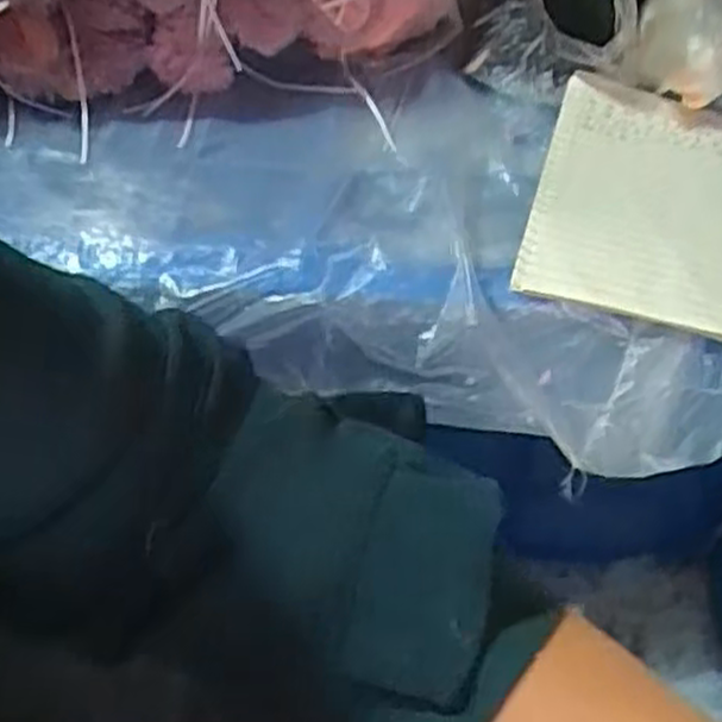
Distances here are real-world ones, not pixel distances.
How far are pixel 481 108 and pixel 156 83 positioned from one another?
24.7 centimetres

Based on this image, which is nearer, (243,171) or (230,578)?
(230,578)

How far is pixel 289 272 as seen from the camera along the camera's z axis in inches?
22.89

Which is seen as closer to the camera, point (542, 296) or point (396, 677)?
point (396, 677)

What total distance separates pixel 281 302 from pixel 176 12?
22.8cm

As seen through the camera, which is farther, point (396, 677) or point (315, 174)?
point (315, 174)

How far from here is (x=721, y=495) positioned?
2.642ft

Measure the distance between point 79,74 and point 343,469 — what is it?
51.4 cm

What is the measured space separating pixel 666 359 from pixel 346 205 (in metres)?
0.230

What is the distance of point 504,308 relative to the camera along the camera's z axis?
0.583 m

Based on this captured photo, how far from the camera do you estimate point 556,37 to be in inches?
25.52

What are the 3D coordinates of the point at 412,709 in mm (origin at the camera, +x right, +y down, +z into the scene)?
(14, 93, 257)

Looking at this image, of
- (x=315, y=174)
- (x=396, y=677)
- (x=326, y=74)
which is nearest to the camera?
(x=396, y=677)

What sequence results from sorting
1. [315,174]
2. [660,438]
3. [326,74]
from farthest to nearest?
1. [326,74]
2. [315,174]
3. [660,438]

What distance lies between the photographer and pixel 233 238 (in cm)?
60.5

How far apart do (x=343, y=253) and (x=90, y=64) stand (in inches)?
10.42

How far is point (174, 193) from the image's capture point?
0.621 metres

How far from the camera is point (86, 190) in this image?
2.069 ft

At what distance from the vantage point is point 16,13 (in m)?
0.626

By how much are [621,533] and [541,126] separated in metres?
0.407

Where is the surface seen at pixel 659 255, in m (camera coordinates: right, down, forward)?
(0.189, -0.067, 0.579)

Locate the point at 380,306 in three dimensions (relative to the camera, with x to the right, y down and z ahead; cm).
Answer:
(1.2, -3.5, 58.7)

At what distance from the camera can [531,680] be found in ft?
0.830
